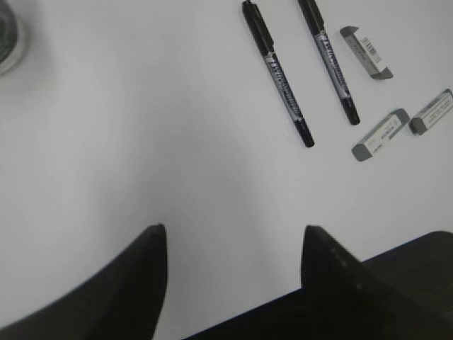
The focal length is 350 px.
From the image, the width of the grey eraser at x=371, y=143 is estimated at 0.7 inches.
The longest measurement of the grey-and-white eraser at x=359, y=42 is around 2.4 inches.
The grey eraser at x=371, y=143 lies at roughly 13.0 inches from the camera.
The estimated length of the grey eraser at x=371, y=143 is 2.7 inches.
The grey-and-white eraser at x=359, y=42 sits 12.6 inches from the camera.
